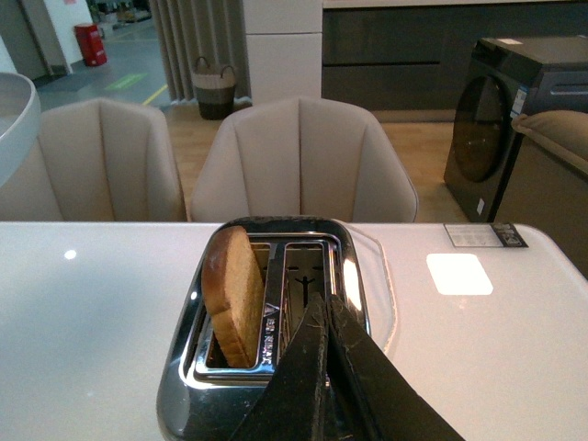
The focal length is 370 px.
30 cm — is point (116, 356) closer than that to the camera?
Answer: nope
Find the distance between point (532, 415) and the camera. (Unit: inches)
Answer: The depth is 16.5 in.
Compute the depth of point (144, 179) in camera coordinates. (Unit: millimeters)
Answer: Approximately 895 mm.
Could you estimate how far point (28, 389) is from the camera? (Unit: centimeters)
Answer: I'd say 45.4 cm.
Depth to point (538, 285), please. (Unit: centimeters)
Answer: The depth is 58.8 cm.
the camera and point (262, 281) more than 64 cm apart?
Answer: nope
